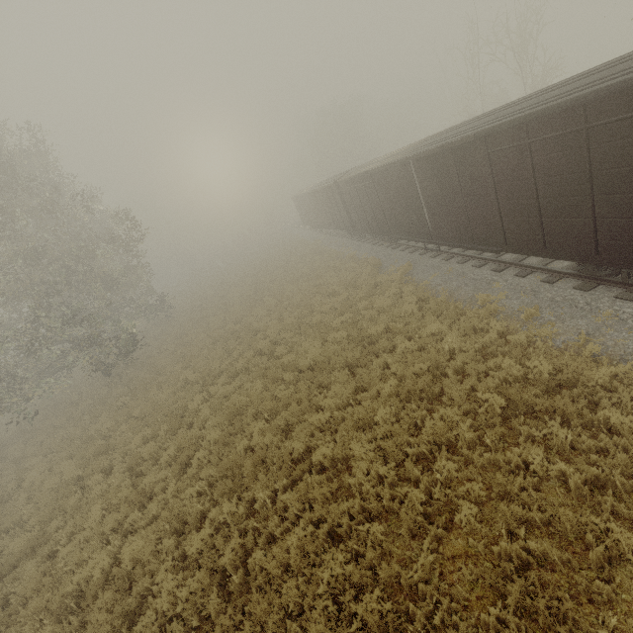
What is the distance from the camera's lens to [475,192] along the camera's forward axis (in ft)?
32.6

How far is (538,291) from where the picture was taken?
9570mm

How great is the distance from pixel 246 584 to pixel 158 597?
6.09 ft

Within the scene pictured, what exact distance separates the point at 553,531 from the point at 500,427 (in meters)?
2.11

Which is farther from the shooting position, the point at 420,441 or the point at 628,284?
the point at 628,284

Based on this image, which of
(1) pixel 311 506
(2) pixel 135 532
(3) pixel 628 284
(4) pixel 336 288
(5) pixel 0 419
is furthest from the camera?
(5) pixel 0 419

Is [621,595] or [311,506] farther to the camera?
[311,506]

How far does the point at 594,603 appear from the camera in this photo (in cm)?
419

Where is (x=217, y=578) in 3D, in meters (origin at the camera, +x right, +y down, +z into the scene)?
(-2.01, 5.30, 6.41)

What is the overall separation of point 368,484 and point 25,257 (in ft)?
66.4

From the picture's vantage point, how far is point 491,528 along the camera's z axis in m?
5.40

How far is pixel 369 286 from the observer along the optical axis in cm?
1650

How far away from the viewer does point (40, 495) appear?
11875 millimetres

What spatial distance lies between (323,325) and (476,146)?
8.28 metres

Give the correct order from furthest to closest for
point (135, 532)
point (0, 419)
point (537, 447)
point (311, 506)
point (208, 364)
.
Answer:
point (0, 419), point (208, 364), point (135, 532), point (311, 506), point (537, 447)

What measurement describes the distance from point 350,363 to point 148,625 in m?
8.08

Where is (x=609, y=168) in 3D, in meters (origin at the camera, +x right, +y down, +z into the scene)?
(5.80, -2.92, 6.26)

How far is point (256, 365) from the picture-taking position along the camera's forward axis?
46.2ft

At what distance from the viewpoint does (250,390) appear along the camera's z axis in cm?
1252

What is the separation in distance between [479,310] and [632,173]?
5054 mm

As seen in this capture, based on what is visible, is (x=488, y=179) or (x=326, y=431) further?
(x=488, y=179)

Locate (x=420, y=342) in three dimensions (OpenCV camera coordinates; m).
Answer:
(3.31, 0.83, 10.03)

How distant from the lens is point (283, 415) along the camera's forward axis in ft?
32.9
